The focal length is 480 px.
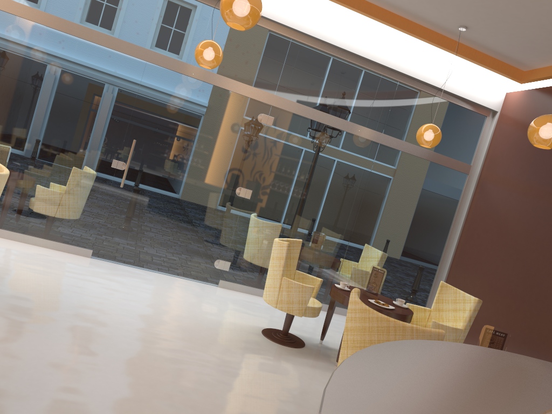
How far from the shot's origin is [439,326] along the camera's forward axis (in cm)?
478

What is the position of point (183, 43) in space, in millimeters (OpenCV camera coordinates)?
(-1135, -2008, 5868)

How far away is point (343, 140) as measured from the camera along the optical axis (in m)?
6.57

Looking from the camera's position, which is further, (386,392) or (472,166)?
(472,166)

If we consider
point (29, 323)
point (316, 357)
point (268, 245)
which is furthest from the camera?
point (268, 245)

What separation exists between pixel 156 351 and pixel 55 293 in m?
1.27

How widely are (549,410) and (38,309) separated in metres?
3.67

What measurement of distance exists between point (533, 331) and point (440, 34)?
381 centimetres

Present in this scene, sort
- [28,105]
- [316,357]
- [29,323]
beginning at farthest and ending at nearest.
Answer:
[28,105] → [316,357] → [29,323]

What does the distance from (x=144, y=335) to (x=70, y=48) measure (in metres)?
3.54

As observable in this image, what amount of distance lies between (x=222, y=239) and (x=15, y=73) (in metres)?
3.09

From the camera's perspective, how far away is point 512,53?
6.10 m

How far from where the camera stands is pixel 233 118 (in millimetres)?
6138

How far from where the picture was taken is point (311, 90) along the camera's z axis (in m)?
6.36

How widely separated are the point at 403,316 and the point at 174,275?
3.00 meters

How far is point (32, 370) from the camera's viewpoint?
2.94 metres

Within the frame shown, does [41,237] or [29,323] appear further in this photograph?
[41,237]

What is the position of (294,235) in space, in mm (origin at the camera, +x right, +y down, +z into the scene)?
(255, 395, 6553)

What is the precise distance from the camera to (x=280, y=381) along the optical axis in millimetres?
3892

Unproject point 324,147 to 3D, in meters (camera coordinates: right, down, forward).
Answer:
(0.66, -0.80, 6.51)

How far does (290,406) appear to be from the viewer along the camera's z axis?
3.51 m

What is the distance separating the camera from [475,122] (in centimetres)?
707

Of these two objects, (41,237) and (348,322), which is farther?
(41,237)
